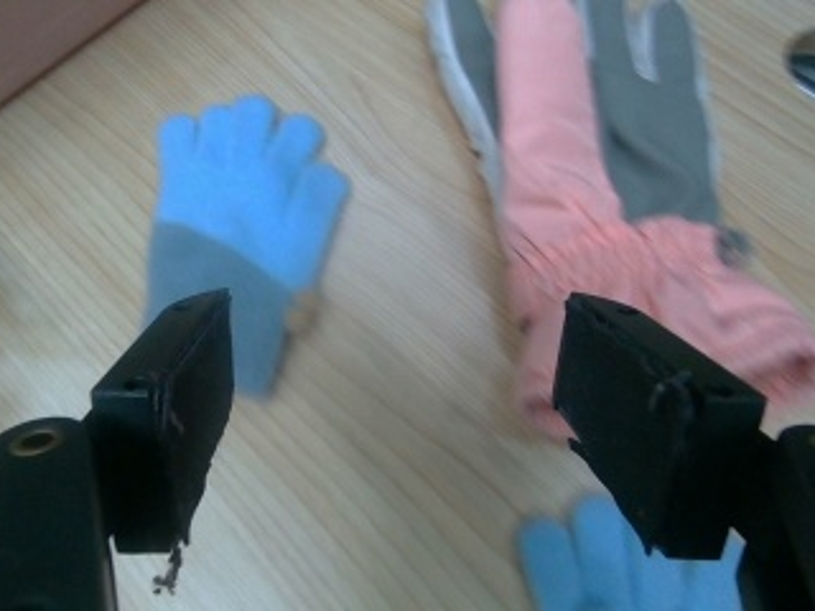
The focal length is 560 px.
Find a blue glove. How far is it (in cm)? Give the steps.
Location: (253, 197)
Opposite edges: (155, 211), (321, 268)
Span in the image = √((321 - 155)² + (268 - 211)²) = 176 px
Actual span ≈ 7.6 cm
Distance = focal length × actual span / span in the image = 560 × 7.6 / 176 = 24.2 cm
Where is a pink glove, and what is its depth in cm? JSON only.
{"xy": [645, 263], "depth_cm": 18.4}
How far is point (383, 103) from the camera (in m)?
0.261
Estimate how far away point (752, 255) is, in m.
0.228
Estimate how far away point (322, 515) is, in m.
0.200
